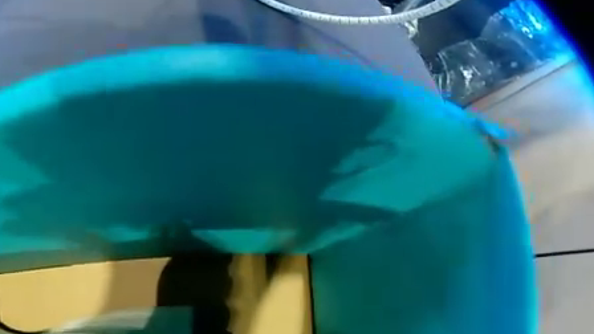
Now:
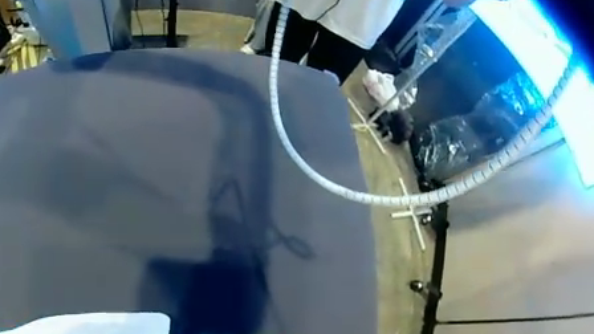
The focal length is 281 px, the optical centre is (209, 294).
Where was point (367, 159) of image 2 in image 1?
hidden
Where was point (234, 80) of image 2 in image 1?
out of view
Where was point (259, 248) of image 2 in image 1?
hidden
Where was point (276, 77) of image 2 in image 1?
out of view
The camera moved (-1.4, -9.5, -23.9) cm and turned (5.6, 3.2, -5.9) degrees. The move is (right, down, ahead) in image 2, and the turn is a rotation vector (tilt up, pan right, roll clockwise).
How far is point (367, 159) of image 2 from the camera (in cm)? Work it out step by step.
Match in image 1: hidden, so can't triangulate
Depth ≈ 136.6 cm
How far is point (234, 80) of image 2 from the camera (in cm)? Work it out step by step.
Match in image 1: out of view, so can't triangulate
Depth ≈ 46.4 cm
